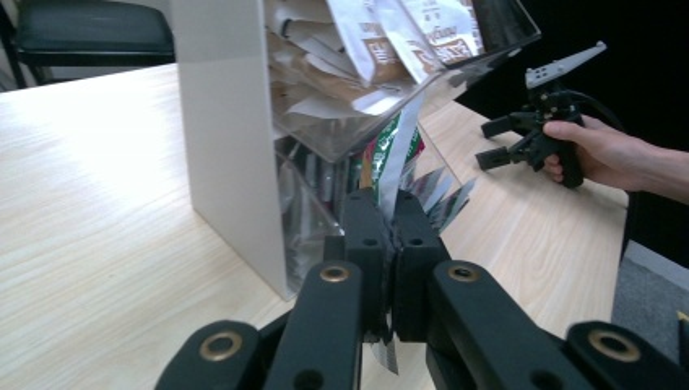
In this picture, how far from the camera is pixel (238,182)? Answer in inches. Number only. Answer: 9.3
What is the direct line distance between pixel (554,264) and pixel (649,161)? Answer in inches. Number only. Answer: 6.4
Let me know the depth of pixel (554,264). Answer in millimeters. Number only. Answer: 366
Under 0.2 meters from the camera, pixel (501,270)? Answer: no
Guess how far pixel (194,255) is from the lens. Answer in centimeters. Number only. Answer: 27.9
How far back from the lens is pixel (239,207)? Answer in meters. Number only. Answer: 0.250
